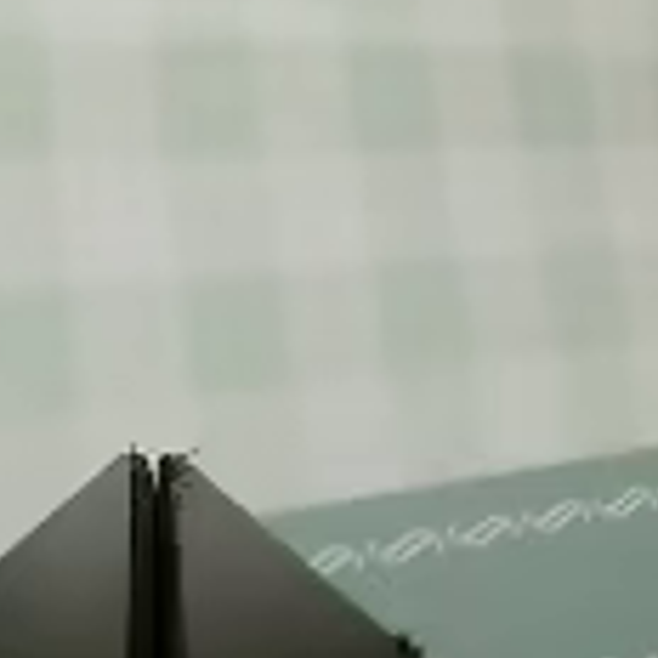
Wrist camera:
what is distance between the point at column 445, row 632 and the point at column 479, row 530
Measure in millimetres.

approx. 38mm

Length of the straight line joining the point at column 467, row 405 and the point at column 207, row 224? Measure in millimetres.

approx. 119mm

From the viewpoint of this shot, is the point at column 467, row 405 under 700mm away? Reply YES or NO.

YES

